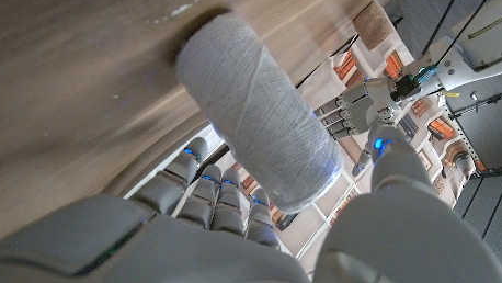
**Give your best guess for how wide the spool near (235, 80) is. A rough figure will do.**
Close to 4 centimetres.

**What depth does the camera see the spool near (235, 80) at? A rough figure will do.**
12 centimetres, roughly.

